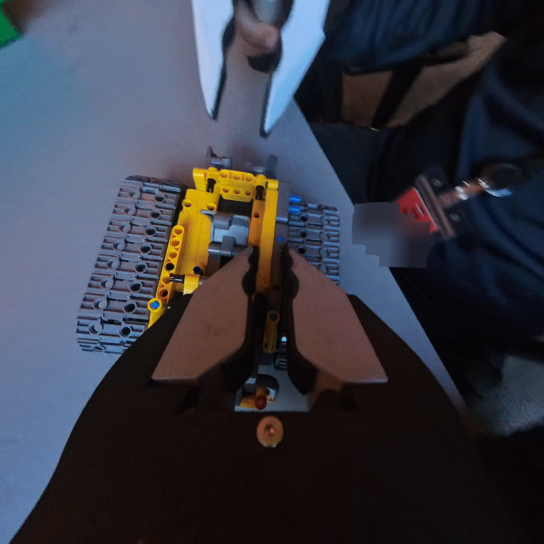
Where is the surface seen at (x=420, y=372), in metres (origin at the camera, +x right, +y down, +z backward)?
(0.043, 0.029, -0.066)

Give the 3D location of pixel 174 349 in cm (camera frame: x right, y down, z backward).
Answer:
(-3.1, 2.5, -7.2)

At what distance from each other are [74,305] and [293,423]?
196 millimetres

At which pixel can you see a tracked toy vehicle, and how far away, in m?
(206, 244), 0.147 m

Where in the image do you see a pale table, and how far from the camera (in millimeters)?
(73,132), 208 millimeters

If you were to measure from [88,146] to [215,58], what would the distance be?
155 mm

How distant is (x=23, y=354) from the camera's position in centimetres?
16.0

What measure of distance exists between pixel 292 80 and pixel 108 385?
17.7cm

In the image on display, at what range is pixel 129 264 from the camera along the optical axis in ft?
0.45

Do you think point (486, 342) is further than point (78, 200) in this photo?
Yes

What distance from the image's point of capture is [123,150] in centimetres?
21.0

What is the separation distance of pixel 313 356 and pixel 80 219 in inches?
8.66

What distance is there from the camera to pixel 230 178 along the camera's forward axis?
0.491ft

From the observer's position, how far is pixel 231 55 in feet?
0.84

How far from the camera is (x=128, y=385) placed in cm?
6.2

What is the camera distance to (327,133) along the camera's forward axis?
0.35 m

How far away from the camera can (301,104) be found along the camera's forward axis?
0.71 metres

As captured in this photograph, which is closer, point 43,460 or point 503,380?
point 43,460

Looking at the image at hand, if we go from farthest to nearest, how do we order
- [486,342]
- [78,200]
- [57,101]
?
[486,342] > [57,101] > [78,200]
